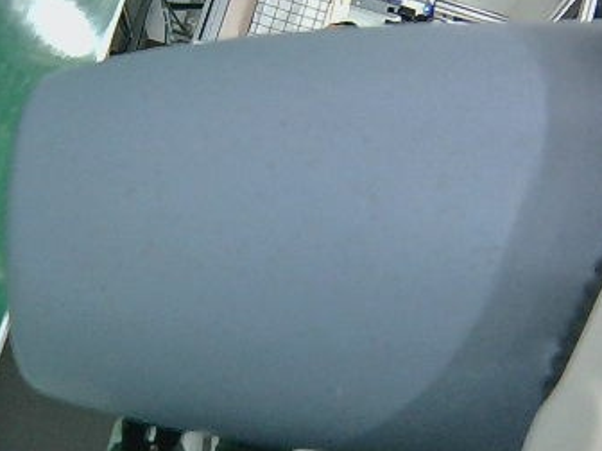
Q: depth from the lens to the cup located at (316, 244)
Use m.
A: 0.094
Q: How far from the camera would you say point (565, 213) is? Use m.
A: 0.092
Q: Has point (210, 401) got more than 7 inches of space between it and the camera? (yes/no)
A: no
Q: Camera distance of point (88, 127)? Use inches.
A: 4.1
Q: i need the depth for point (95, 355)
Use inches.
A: 4.1
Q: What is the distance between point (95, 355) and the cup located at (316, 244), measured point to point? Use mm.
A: 32
